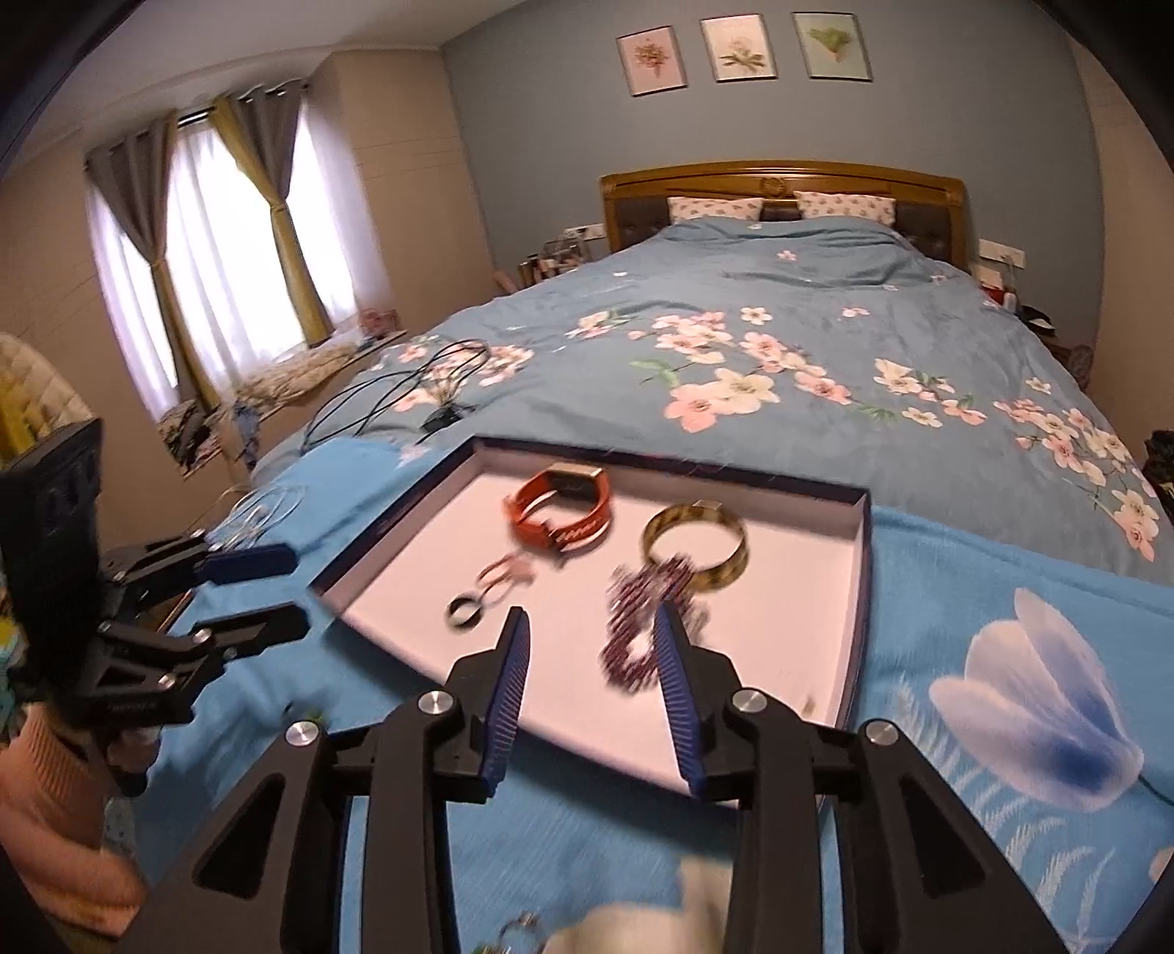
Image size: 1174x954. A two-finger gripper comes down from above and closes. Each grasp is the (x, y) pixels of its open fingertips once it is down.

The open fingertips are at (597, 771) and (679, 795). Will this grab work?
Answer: No

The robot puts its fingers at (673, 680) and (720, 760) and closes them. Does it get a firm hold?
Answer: No

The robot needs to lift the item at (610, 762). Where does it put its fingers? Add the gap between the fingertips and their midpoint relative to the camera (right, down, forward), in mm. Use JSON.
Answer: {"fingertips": [[592, 798], [621, 746]], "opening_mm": 26, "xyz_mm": [7, 106, 159]}

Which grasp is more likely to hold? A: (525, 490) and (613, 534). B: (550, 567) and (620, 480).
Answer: A

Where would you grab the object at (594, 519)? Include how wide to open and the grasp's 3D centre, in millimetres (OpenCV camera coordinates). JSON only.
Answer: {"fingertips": [[495, 532], [625, 494]], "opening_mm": 90, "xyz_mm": [-20, 3, 297]}

